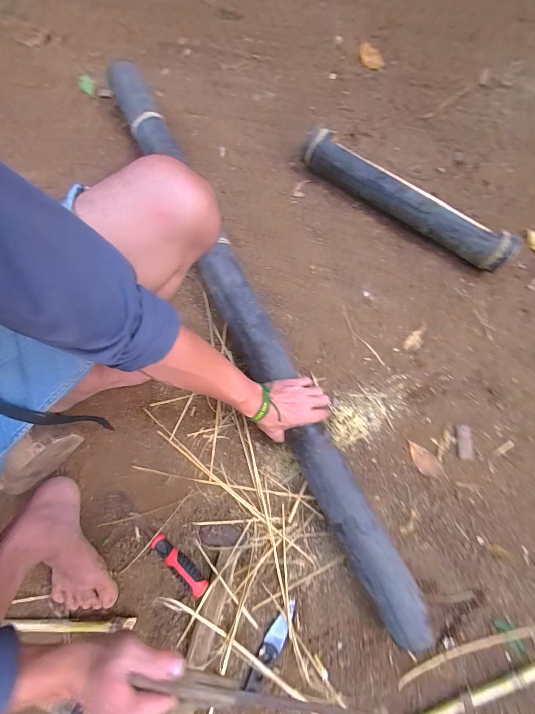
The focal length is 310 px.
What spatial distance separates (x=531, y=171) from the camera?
2.407 feet

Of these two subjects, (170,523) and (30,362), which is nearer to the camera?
(30,362)

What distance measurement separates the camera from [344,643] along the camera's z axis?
523 millimetres

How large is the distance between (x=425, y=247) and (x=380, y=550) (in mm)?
623

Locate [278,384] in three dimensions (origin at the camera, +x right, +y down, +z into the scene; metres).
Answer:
(0.019, 0.047, 0.534)

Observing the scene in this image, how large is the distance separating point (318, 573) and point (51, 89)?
4.377 ft

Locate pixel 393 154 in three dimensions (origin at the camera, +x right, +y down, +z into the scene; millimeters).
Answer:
(315, -507, 769)

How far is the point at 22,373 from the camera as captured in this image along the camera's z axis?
38.2cm

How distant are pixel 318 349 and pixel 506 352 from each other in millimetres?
404

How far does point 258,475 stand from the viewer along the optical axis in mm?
595

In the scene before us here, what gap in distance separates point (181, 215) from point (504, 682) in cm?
86.3

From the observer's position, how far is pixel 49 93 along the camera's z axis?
83.6 centimetres

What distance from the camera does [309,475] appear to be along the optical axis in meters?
0.54

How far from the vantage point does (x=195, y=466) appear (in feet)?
1.95

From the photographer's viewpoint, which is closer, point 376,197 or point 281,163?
point 376,197

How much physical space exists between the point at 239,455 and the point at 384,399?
1.045ft

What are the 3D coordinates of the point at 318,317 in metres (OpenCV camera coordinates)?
(0.111, -0.086, 0.675)

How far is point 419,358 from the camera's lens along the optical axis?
65.6 centimetres

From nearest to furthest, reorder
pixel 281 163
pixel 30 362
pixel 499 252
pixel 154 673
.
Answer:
pixel 154 673 < pixel 30 362 < pixel 499 252 < pixel 281 163

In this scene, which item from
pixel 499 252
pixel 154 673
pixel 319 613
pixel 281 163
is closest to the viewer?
pixel 154 673

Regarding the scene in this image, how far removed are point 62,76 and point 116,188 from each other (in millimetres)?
881

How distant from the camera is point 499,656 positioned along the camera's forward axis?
1.747ft

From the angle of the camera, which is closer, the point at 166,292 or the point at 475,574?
the point at 166,292
